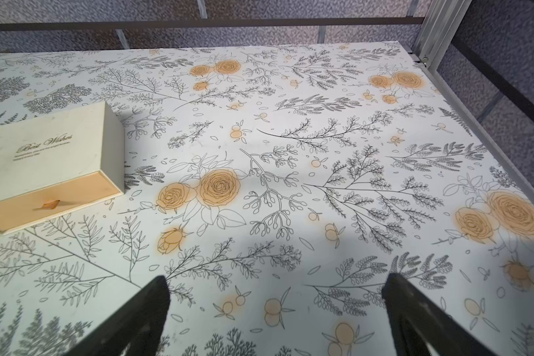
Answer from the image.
To reach the horizontal middle of the picture, the cream box located at (x=49, y=167) must slide right.
As viewed by the camera, the gripper fingers sit, relative to the drawer located at (x=14, y=212), on the right.
